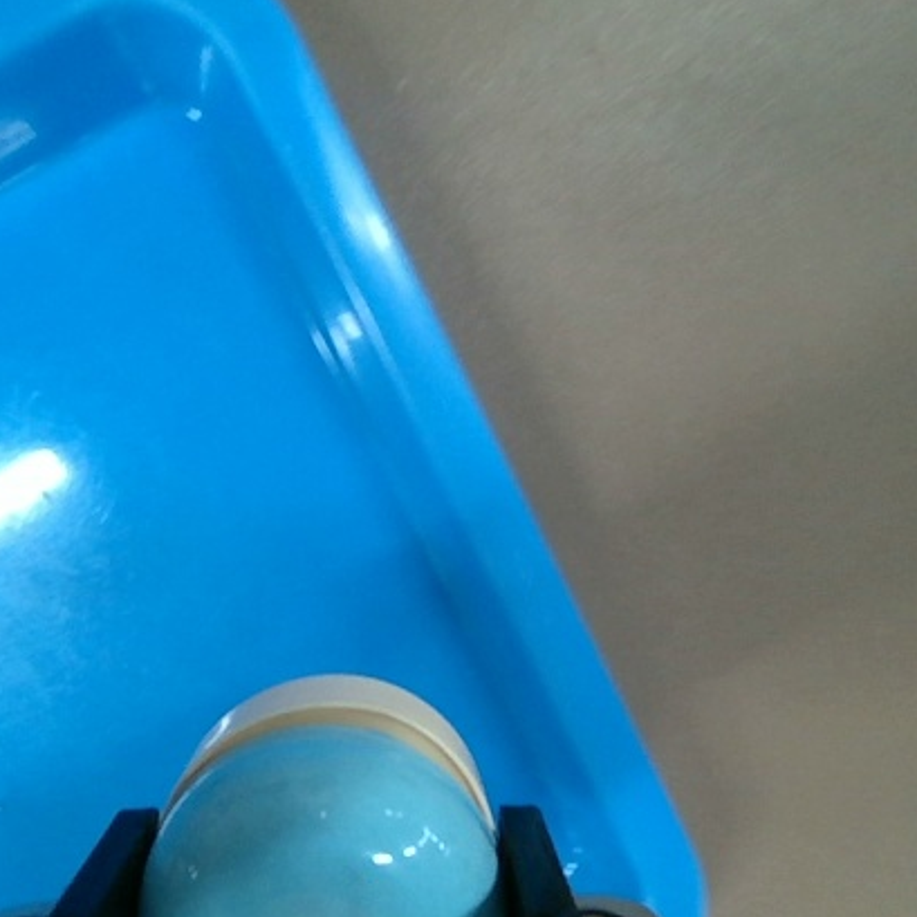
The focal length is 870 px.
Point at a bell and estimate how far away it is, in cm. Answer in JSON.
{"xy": [323, 873], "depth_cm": 12.1}
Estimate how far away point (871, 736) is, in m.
0.22
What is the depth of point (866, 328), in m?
0.20
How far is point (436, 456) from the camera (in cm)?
17.3
